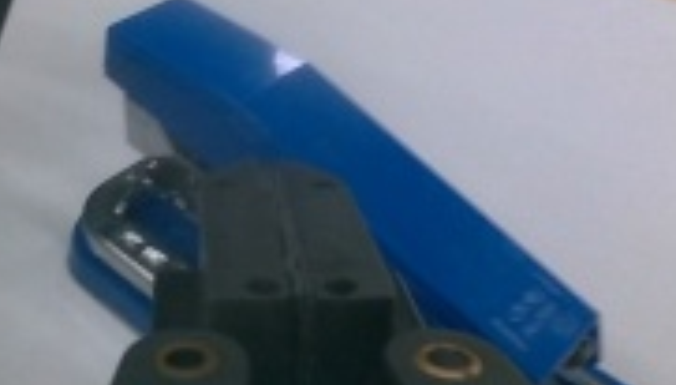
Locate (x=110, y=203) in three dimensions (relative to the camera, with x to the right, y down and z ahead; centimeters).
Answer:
(-5.4, 0.3, 18.8)

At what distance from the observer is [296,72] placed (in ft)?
0.534

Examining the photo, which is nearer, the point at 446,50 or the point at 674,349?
the point at 674,349

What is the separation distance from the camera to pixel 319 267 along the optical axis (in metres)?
0.073

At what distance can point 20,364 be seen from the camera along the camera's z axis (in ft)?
0.555

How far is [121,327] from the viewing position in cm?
18.0

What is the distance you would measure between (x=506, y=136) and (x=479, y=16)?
2.86 inches

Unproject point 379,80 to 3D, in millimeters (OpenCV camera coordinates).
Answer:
(12, -36, 268)

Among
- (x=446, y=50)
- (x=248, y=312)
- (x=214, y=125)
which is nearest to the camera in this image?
(x=248, y=312)

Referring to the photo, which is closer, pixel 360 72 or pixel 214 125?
pixel 214 125

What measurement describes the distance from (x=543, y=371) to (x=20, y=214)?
13.7 cm

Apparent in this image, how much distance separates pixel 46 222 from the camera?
20.4 cm

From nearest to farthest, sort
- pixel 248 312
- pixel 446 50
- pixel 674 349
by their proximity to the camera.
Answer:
1. pixel 248 312
2. pixel 674 349
3. pixel 446 50

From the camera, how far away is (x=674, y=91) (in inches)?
10.75

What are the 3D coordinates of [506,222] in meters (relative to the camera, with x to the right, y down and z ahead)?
(0.042, 0.008, 0.219)

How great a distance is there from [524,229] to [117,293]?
0.104 metres

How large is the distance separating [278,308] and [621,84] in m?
0.232

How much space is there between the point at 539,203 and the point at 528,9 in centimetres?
11.0

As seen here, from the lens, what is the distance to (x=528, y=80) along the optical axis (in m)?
0.273

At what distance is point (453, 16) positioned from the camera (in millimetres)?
303

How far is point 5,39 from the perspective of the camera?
27.3 cm

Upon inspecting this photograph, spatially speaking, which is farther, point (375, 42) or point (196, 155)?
point (375, 42)

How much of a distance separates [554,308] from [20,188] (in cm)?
14.2
